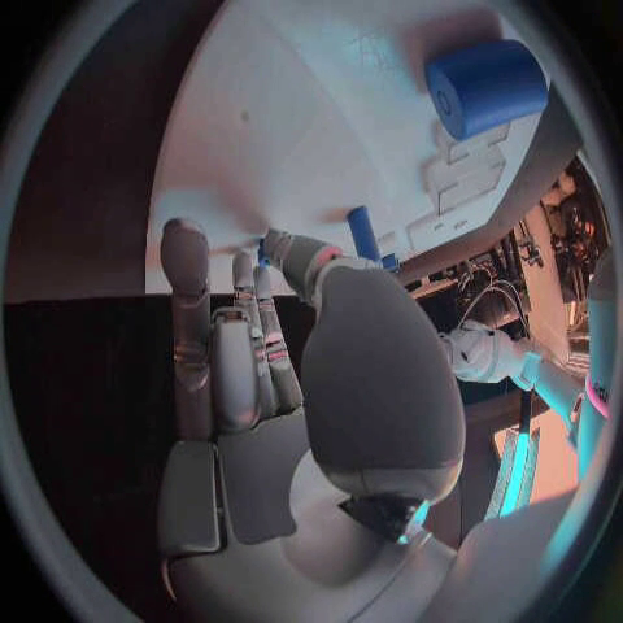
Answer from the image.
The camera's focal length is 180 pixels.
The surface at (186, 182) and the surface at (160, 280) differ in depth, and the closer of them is the surface at (186, 182).
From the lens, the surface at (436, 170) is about ninety-eight millimetres away.
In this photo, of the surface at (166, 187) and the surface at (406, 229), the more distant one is the surface at (406, 229).
